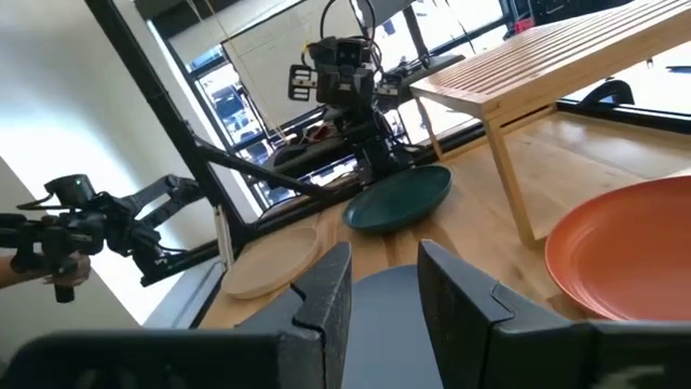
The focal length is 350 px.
- how far to the terracotta red plate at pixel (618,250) from the fingertips
Measure in cm.
- 30.3 cm
